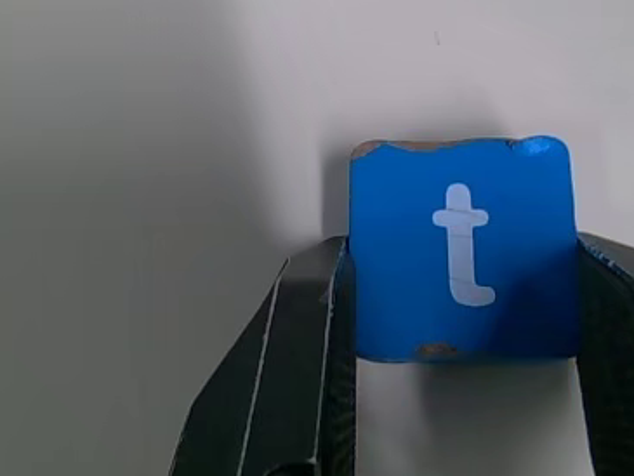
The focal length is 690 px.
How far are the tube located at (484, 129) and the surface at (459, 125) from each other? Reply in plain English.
There isn't a tube in this view.

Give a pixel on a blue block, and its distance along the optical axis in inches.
(461, 245), 3.7 in

